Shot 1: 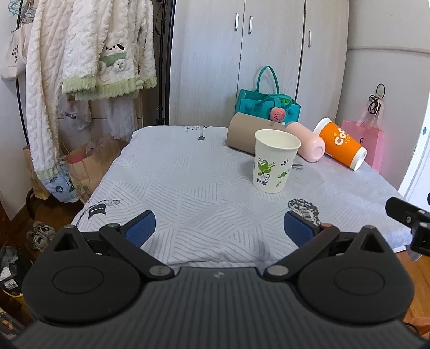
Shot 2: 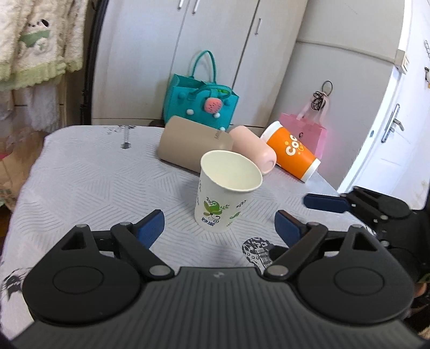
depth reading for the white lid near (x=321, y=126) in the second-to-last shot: 445 millimetres
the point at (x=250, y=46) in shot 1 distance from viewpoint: 891 millimetres
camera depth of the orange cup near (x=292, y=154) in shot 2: 404 millimetres
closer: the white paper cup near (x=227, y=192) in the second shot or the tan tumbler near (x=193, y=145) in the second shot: the white paper cup
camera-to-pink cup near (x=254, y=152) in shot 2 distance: 359 millimetres
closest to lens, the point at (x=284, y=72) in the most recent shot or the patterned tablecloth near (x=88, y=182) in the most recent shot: the patterned tablecloth near (x=88, y=182) in the most recent shot
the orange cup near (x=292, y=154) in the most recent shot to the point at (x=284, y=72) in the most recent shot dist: 970 millimetres
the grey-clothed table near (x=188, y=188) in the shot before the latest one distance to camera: 285 millimetres
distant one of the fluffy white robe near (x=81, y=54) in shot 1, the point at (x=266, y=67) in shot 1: the point at (x=266, y=67) in shot 1
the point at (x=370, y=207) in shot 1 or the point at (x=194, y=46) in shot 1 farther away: the point at (x=194, y=46) in shot 1
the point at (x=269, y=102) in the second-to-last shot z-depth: 846 millimetres
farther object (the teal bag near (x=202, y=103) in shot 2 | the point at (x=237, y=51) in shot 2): the point at (x=237, y=51) in shot 2
